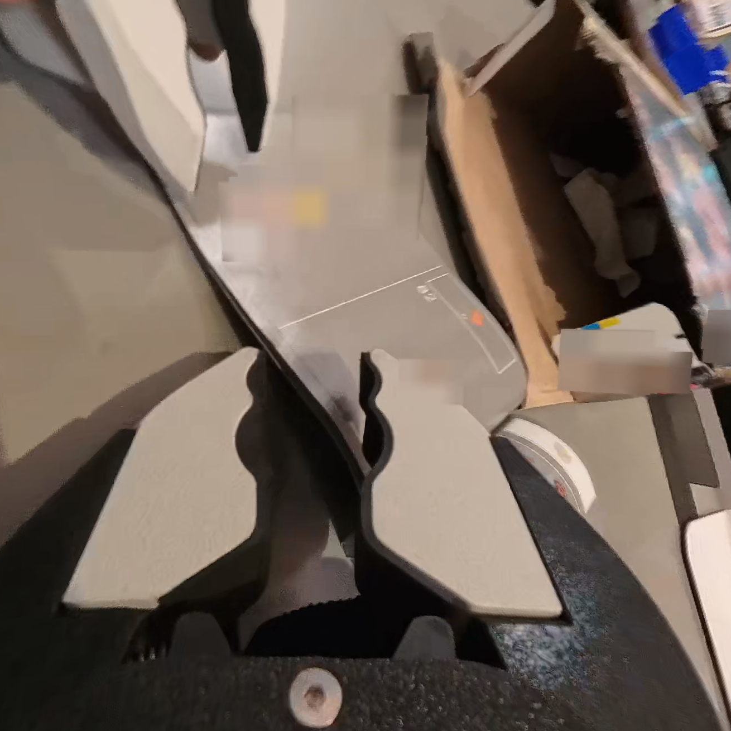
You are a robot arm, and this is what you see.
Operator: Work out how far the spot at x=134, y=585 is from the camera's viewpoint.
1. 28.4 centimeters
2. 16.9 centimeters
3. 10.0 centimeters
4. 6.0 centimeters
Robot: 4
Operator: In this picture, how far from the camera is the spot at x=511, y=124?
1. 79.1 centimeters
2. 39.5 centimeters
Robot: 2
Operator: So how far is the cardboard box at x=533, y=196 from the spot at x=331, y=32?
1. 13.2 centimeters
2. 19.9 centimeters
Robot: 2
